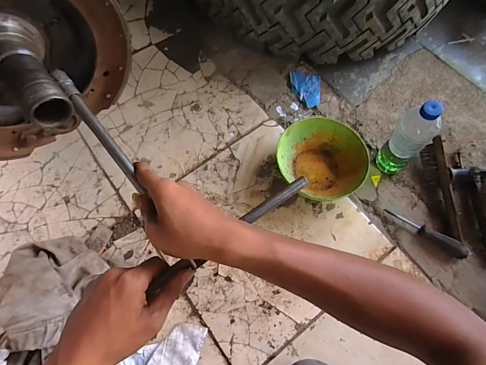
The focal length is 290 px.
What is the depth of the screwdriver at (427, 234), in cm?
60.8
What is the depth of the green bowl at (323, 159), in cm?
65.4
